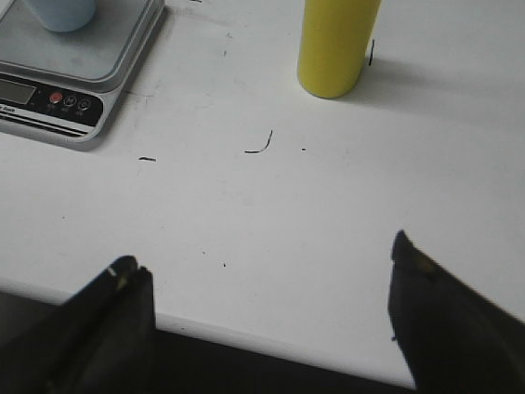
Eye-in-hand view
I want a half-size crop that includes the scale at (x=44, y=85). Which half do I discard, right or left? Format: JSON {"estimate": "right"}
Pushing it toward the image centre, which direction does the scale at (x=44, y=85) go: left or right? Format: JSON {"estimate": "right"}
